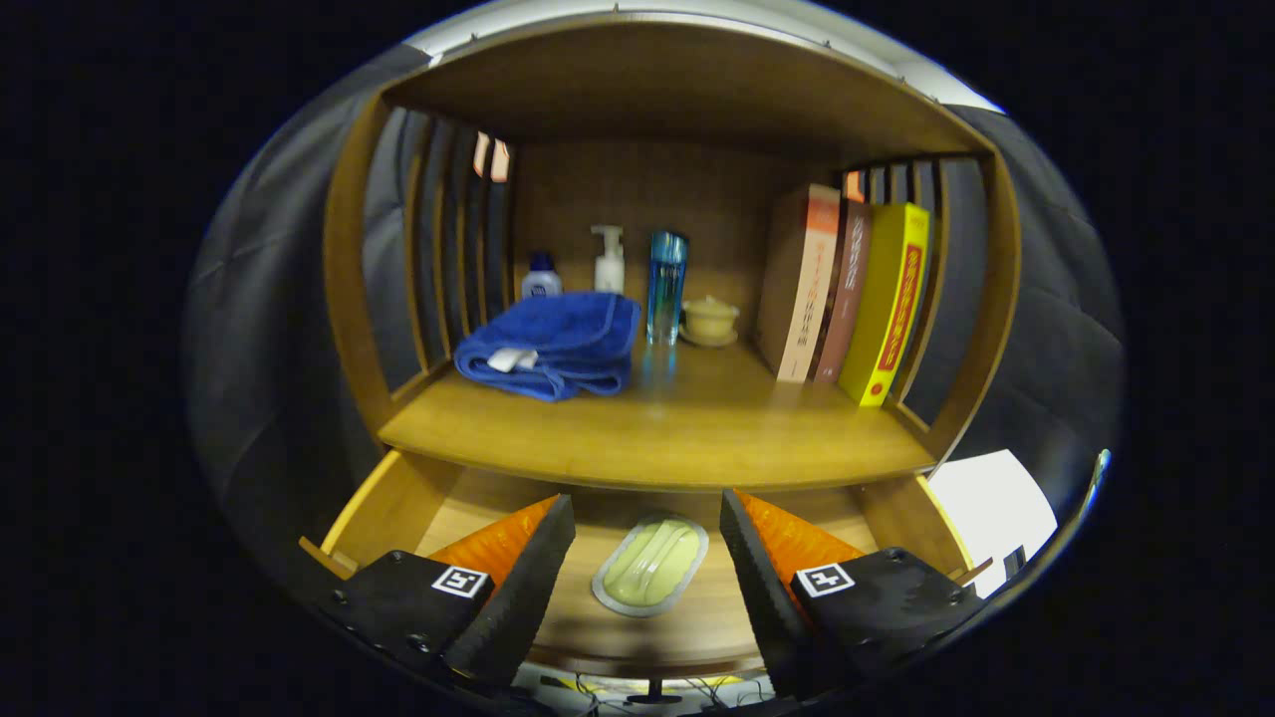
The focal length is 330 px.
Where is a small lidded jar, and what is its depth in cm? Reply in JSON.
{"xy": [710, 318], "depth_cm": 45.3}
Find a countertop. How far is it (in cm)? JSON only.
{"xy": [657, 427], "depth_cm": 28.8}
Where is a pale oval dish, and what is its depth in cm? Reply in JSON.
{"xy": [651, 566], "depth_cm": 23.8}
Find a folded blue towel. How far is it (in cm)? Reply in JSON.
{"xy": [553, 345], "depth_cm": 32.0}
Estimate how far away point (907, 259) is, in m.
0.248
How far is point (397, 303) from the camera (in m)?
0.704
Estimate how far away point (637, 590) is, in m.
0.218
